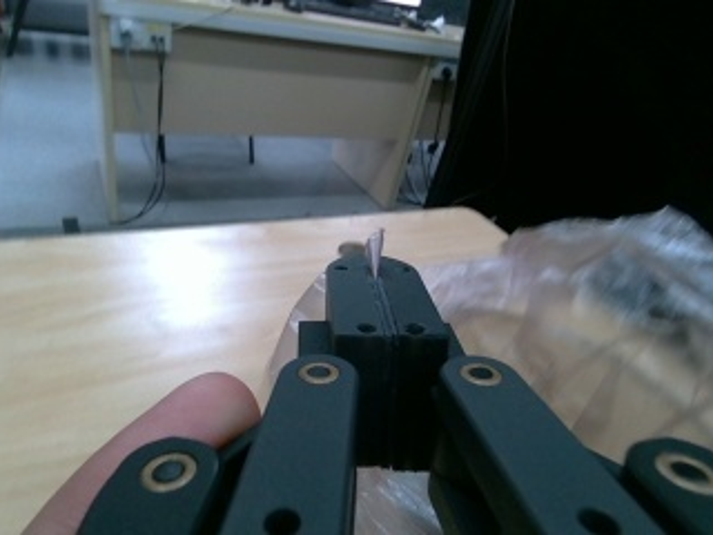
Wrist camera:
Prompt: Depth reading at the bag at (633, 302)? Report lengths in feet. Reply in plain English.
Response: In this image, the depth of the bag at (633, 302) is roughly 0.7 ft.

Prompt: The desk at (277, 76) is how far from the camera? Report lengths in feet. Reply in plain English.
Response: Relative to the camera, the desk at (277, 76) sits at a depth of 5.3 ft.

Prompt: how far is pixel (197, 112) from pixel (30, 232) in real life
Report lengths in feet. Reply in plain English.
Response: Between pixel (30, 232) and pixel (197, 112), the distance is 2.1 ft.

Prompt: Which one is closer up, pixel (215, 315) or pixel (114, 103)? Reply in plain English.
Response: Out of pixel (215, 315) and pixel (114, 103), closest to the camera is pixel (215, 315).

